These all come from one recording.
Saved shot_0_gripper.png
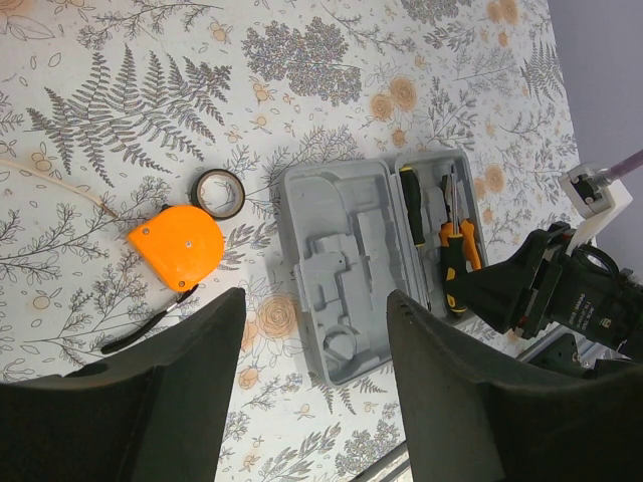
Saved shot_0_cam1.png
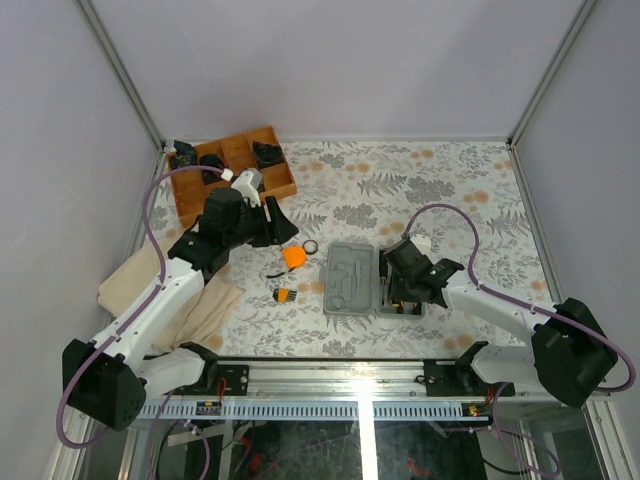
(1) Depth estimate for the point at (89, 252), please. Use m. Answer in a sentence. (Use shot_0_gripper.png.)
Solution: The point at (89, 252) sits 0.276 m from the camera.
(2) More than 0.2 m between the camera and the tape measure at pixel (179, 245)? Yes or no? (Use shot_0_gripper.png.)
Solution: Yes.
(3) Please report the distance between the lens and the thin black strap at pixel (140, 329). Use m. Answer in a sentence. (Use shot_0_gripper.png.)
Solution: In camera coordinates, the thin black strap at pixel (140, 329) has a depth of 0.285 m.
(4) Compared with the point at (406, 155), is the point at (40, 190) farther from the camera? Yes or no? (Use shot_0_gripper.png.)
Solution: No.
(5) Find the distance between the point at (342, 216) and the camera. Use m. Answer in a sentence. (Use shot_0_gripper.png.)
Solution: Judging by eye, the point at (342, 216) is 0.385 m from the camera.
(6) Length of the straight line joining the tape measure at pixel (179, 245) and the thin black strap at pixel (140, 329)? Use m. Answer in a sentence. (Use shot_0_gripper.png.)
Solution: The vector from the tape measure at pixel (179, 245) to the thin black strap at pixel (140, 329) has a length of 0.068 m.
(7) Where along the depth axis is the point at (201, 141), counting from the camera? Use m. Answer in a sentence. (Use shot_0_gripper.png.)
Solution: Looking through the camera, the point at (201, 141) is about 0.322 m away.
